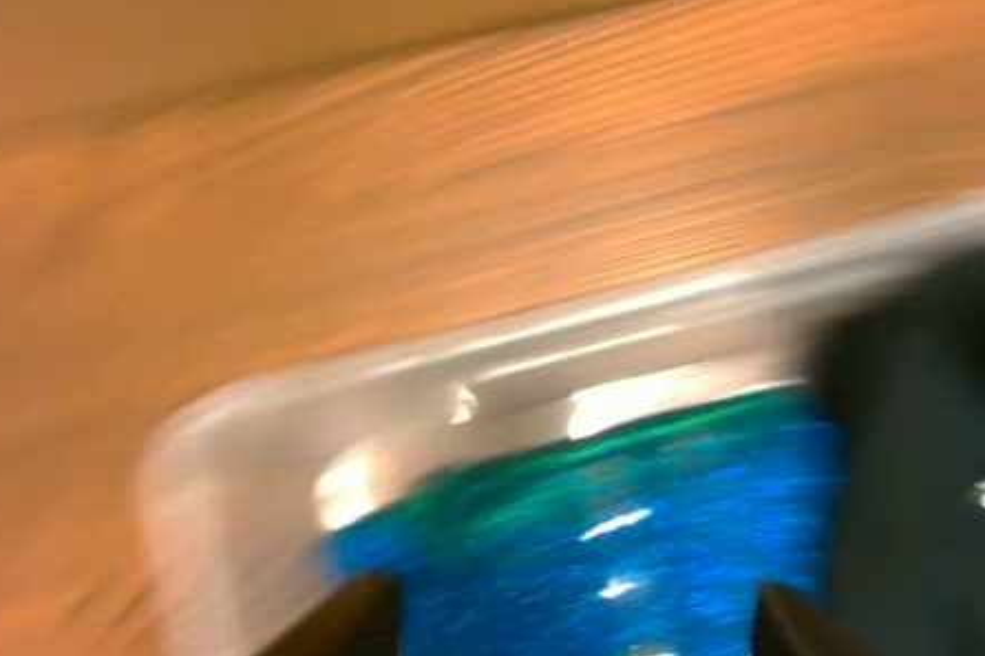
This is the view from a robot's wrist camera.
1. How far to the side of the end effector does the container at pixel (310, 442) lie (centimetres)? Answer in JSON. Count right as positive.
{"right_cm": -13.7}
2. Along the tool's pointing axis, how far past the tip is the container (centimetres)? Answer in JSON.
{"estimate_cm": 24.7}
